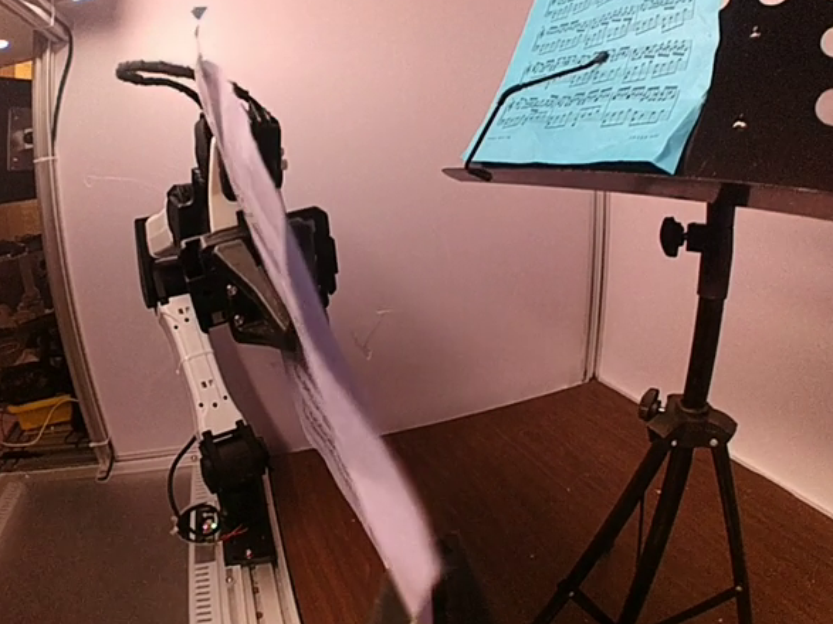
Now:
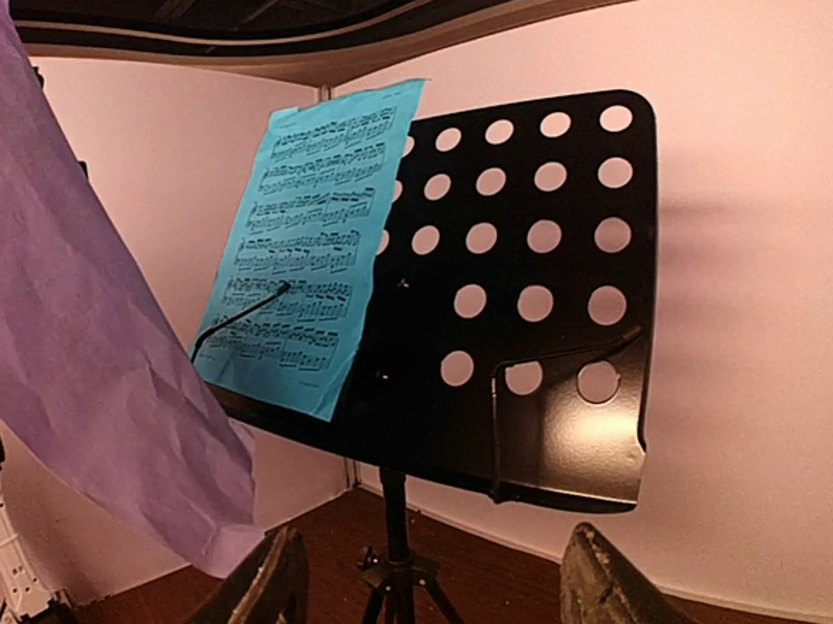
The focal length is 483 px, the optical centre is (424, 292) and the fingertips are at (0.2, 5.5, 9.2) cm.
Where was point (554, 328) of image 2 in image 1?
out of view
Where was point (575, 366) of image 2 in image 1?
out of view
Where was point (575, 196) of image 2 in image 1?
out of view
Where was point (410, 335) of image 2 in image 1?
[771, 78]
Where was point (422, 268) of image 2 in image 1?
[775, 17]
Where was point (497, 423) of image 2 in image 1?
out of view
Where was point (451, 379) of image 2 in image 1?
[830, 118]
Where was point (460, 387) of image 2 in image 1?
out of view
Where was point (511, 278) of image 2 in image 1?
out of view
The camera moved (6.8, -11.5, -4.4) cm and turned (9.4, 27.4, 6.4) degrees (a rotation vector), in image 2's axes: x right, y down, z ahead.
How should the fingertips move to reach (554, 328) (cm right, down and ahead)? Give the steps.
Same point in image 1: out of view, so can't triangulate
Depth by eye ≈ 26.1 cm
Right of the camera ≈ 7.2 cm
Down from the camera ≈ 2.0 cm
From the fingertips = (right, down, depth) − fingertips = (7.2, 2.0, 26.1) − (0.2, 5.5, 9.2) = (7.0, -3.5, 16.9) cm
Between the fingers? no
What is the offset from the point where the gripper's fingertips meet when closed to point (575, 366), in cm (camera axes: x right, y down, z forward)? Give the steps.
Same point in image 1: out of view, so can't triangulate
Depth by eye ≈ 24.7 cm
Right of the camera ≈ 8.1 cm
Down from the camera ≈ 3.9 cm
From the fingertips = (right, down, depth) − fingertips = (8.1, 3.9, 24.7) − (0.2, 5.5, 9.2) = (7.9, -1.6, 15.5) cm
Between the fingers? no
